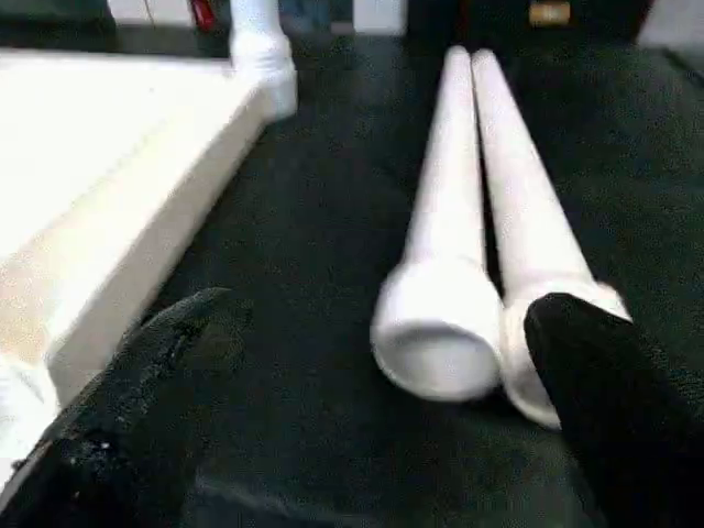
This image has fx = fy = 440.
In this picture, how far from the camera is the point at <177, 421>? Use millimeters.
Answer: Somewhere near 68 millimeters.
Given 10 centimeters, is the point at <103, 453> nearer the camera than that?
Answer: yes
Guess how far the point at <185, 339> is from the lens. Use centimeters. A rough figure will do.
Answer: Depth: 7 centimeters.
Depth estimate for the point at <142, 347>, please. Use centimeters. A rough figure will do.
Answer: Roughly 7 centimeters from the viewpoint.
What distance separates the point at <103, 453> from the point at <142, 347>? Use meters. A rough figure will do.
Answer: I get 0.02 meters.
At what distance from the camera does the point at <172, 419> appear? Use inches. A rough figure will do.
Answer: Looks like 3 inches.
